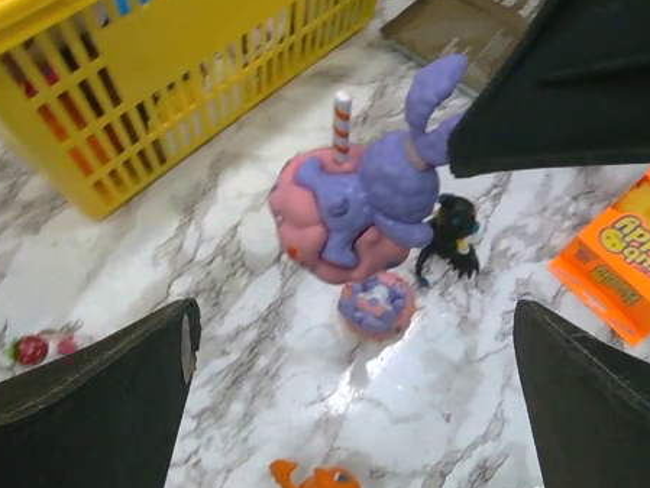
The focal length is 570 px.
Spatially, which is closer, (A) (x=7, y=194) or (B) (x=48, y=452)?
(B) (x=48, y=452)

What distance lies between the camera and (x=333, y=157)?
0.22 m

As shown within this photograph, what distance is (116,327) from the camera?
1.553ft

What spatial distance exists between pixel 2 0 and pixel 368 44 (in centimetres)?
41.0

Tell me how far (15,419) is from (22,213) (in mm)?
498

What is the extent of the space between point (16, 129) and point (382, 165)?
0.28 meters

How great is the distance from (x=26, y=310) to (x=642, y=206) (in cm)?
53.4

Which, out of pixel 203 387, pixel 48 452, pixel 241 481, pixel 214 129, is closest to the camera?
pixel 48 452

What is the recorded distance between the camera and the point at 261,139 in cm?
56.9

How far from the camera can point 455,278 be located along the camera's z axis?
1.630 ft

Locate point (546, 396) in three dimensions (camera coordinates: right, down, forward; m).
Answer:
(0.048, 0.033, 0.118)

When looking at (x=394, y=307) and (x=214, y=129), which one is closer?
(x=394, y=307)

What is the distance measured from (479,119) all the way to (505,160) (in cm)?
1.4

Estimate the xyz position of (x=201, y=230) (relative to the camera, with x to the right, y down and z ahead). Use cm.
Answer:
(-10.8, -1.2, 51.8)

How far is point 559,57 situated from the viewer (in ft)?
0.47

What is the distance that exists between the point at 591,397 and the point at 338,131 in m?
0.15

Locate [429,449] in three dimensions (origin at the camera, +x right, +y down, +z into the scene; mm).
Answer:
(80, 157, 427)

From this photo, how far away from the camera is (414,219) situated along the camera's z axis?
0.21 meters

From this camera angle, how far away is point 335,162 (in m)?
0.22

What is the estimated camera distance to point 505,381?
0.45m

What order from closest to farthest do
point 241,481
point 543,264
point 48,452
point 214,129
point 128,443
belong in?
point 48,452 < point 128,443 < point 241,481 < point 543,264 < point 214,129

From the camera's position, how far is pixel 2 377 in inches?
17.84

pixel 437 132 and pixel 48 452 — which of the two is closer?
pixel 48 452
